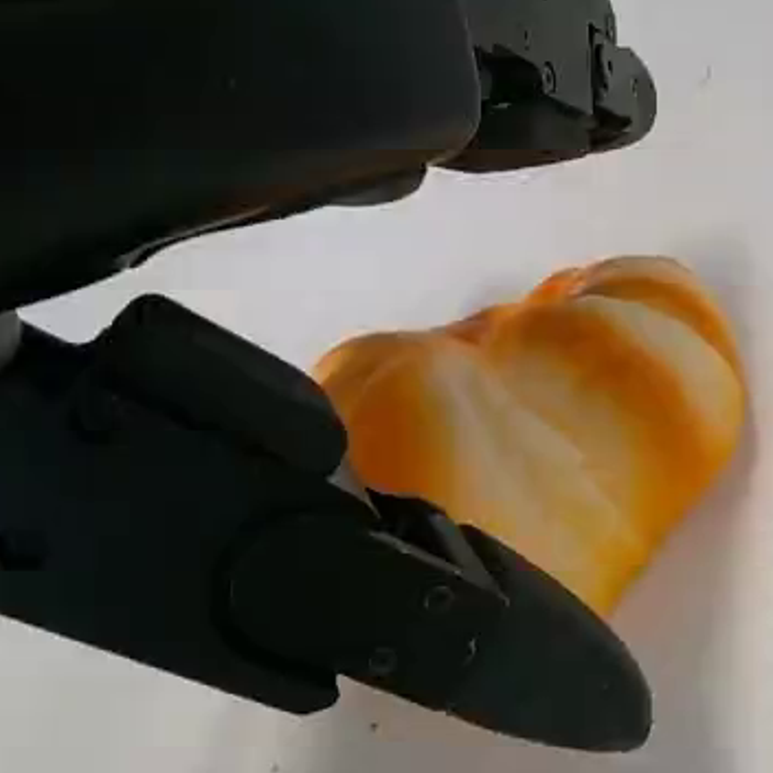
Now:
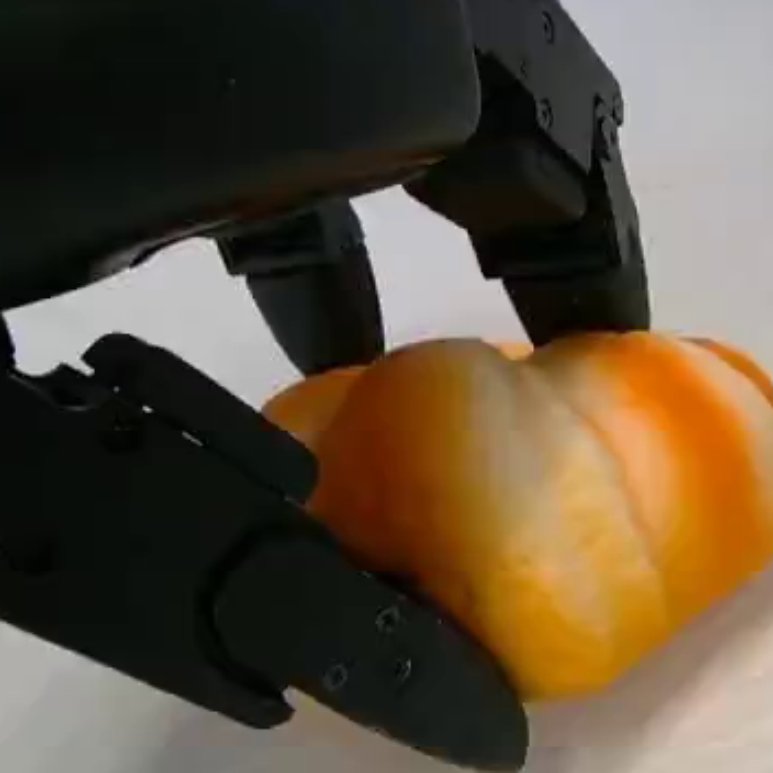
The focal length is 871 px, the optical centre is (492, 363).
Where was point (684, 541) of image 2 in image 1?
moved
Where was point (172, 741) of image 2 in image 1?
out of view
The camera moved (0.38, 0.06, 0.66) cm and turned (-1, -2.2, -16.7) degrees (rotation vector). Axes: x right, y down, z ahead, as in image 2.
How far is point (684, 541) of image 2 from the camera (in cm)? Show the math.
Match in image 1: it moved, so can't triangulate
Estimated depth ≈ 12.9 cm
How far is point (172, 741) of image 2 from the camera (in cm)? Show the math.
Match in image 1: out of view, so can't triangulate
Estimated depth ≈ 16.0 cm
